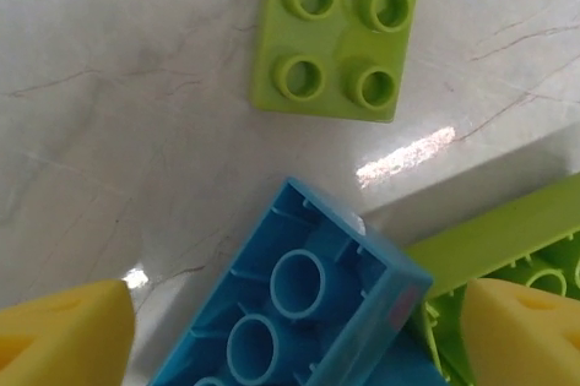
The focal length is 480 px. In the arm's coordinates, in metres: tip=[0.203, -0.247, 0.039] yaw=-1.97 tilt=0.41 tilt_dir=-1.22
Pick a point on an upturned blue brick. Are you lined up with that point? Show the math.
Upturned blue brick: pixel (301, 316)
Where the gripper would land: (297, 304)
Error right in the image ~ 0.000 m
Error up in the image ~ -0.001 m
Image right, in the arm's axes = (cos(yaw), sin(yaw)) = (cos(-1.97), sin(-1.97)) = (-0.389, -0.921)
Image up, in the arm's axes = (-sin(yaw), cos(yaw)) = (0.921, -0.389)
Move = error right * image right + error up * image up = 0.000 * (-0.389, -0.921) + (-0.001) * (0.921, -0.389) = (-0.001, 0.000) m
New position = tip + move = (0.203, -0.247) + (-0.001, 0.000) = (0.202, -0.247) m
Length of the move = sqrt((-0.001)**2 + 0.000**2) = 0.001 m
Lined up (within 0.02 m)? 0.001 < 0.02, so yes
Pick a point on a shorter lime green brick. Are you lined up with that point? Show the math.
Shorter lime green brick: pixel (540, 244)
Where the gripper would land: (297, 304)
Error right in the image ~ 0.057 m
Error up in the image ~ 0.004 m
Image right, in the arm's axes = (cos(yaw), sin(yaw)) = (cos(-1.97), sin(-1.97)) = (-0.389, -0.921)
Image up, in the arm's axes = (-sin(yaw), cos(yaw)) = (0.921, -0.389)
Move = error right * image right + error up * image up = 0.057 * (-0.389, -0.921) + 0.004 * (0.921, -0.389) = (-0.018, -0.054) m
New position = tip + move = (0.203, -0.247) + (-0.018, -0.054) = (0.185, -0.301) m
Length of the move = sqrt((-0.018)**2 + (-0.054)**2) = 0.057 m
Lined up (within 0.02 m)? 0.057 >= 0.02, so no
